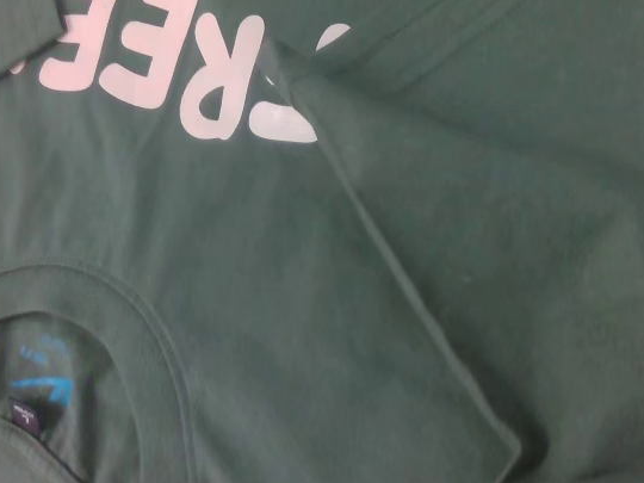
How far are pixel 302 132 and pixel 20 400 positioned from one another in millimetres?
160

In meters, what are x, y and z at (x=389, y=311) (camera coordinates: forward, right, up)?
(0.239, 0.022, -0.023)

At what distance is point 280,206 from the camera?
0.871ft

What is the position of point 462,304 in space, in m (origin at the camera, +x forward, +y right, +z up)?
(0.228, 0.044, -0.020)

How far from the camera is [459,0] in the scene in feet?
0.828

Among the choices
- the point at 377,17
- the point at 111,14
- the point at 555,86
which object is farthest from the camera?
the point at 111,14

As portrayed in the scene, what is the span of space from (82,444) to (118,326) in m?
0.047

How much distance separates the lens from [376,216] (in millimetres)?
247

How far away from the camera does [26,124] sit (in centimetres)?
33.1

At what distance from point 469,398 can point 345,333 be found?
4.7cm

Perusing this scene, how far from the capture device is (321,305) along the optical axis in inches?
9.84

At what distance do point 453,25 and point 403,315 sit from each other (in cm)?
10.2

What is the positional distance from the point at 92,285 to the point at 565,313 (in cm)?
18.5

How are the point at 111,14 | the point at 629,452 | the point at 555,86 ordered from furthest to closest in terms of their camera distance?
the point at 111,14
the point at 555,86
the point at 629,452

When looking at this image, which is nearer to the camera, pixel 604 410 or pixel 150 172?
pixel 604 410

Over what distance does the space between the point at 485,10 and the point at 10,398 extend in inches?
9.41

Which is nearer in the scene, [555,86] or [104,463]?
[555,86]

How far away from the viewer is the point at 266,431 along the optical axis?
0.818 feet

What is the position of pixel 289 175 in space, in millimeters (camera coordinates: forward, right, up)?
(267, -12, 24)

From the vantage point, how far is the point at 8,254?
1.039 ft

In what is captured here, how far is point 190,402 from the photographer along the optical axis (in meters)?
0.265

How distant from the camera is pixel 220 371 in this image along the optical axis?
0.263 m
